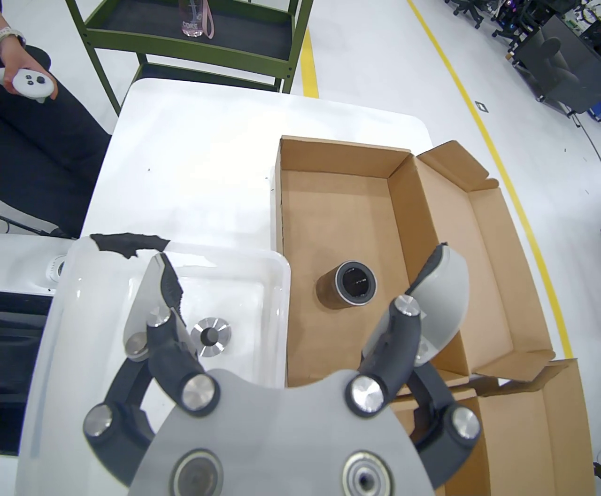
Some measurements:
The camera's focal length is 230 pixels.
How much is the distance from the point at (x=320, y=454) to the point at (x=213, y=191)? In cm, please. 33.8 cm
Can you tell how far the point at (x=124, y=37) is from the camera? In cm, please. 59.4 cm
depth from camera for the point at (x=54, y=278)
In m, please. 0.434 m
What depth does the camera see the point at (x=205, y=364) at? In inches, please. 10.1 in
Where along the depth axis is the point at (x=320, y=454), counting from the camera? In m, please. 0.046 m
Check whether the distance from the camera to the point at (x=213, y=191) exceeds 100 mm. yes
